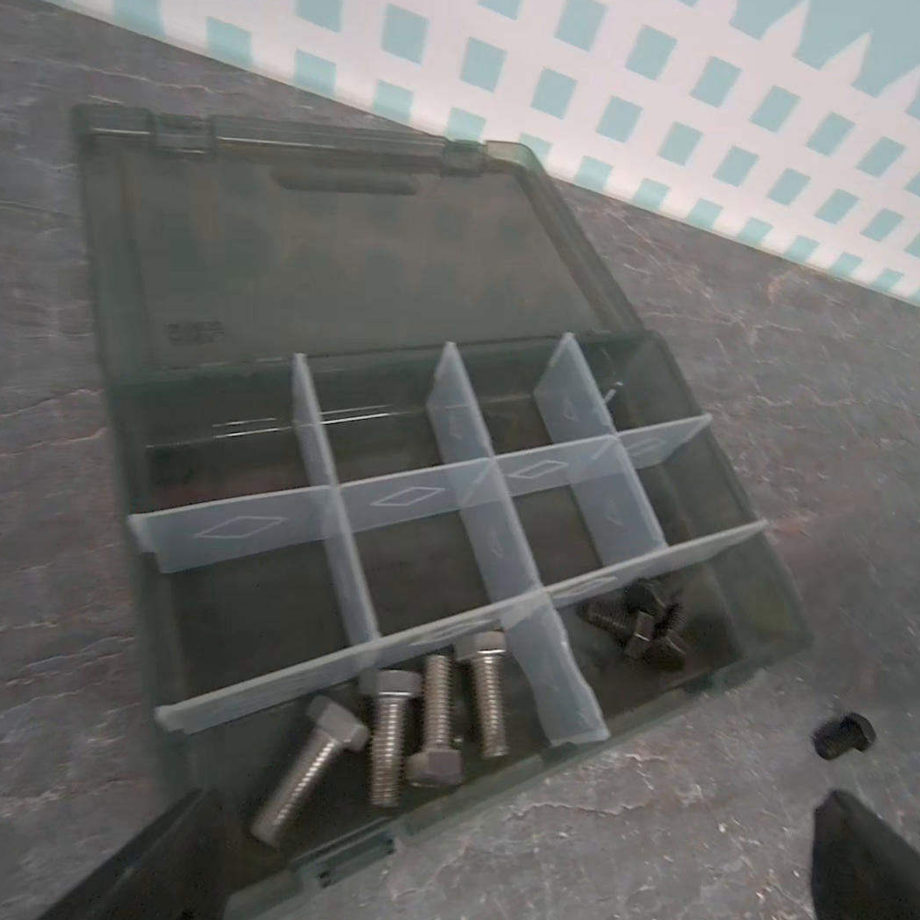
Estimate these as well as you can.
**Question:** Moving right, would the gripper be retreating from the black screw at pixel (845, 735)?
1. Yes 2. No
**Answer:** 2

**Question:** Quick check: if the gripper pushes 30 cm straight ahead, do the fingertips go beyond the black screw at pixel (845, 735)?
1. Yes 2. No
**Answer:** 1

